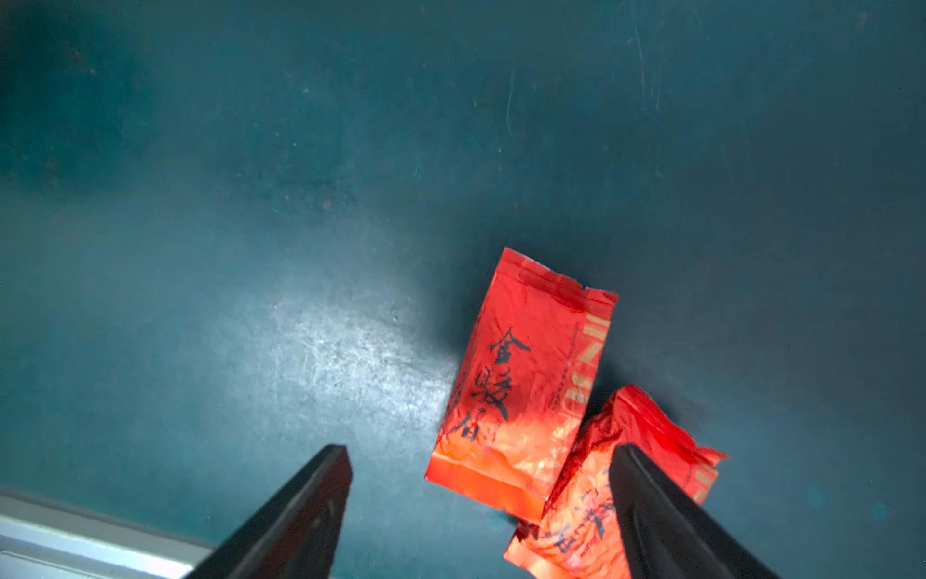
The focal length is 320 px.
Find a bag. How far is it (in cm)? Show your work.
Pixel: (522, 389)
Edges: (462, 365), (585, 408)
Size in pixels = √((585 - 462)² + (408 - 365)²) = 130 px
Physical size ≈ 5.4 cm
Depth = focal length · physical size / size in pixels = 320 · 5.4 / 130 = 13.3 cm
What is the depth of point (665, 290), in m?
0.159
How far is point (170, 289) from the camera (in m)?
0.159
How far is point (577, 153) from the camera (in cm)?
15.3
